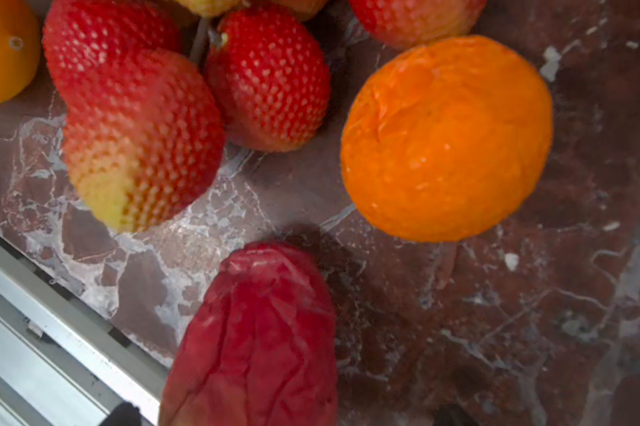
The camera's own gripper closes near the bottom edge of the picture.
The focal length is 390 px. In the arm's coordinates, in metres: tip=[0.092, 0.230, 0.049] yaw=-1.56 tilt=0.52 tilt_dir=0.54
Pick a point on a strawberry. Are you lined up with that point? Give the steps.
Strawberry: at (253, 360)
Where the gripper would land: (278, 420)
Offset right in the image ≈ -0.007 m
Offset up in the image ≈ 0.013 m
Image right, in the arm's axes = (cos(yaw), sin(yaw)) = (cos(-1.56), sin(-1.56)) = (0.011, -1.000)
Image up, in the arm's axes = (-sin(yaw), cos(yaw)) = (1.000, 0.011)
Move = offset right × image right + offset up × image up = -0.007 × (0.011, -1.000) + 0.013 × (1.000, 0.011) = (0.013, 0.007) m
New position = tip + move = (0.092, 0.230) + (0.013, 0.007) = (0.105, 0.237) m
Distance to move = √(0.013² + 0.007²) = 0.015 m
Lined up (within 0.02 m)? 0.015 < 0.02, so yes
